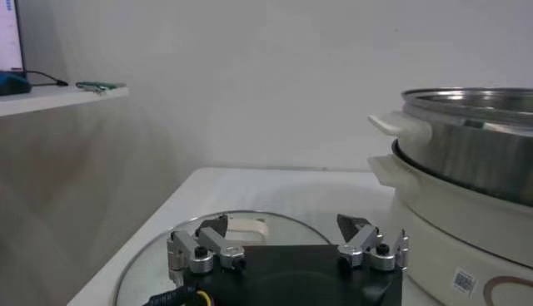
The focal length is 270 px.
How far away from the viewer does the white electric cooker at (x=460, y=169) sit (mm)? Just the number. 249
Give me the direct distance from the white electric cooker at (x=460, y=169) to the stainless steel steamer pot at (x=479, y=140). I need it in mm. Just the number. 32
